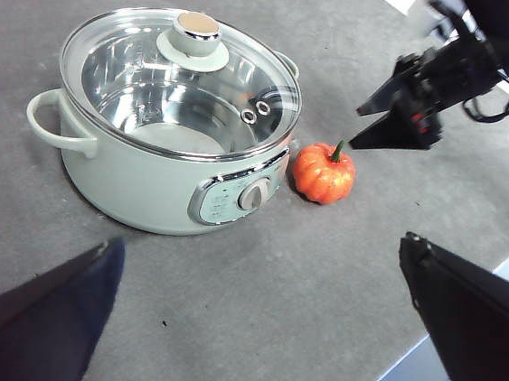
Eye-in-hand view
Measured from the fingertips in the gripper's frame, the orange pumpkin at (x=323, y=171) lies 7 centimetres to the right, 12 centimetres down and 37 centimetres forward.
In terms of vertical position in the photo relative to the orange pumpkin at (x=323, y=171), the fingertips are further down.
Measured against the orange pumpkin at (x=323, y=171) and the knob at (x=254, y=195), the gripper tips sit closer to the knob.
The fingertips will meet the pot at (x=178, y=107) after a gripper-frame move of 11 centimetres to the left, 4 centimetres down and 41 centimetres forward.
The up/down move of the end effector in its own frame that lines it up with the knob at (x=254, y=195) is 10 centimetres down.
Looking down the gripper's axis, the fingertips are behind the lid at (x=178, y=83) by 39 centimetres.
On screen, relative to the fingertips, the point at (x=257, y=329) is lower.
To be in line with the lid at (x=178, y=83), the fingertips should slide 10 centimetres to the left.
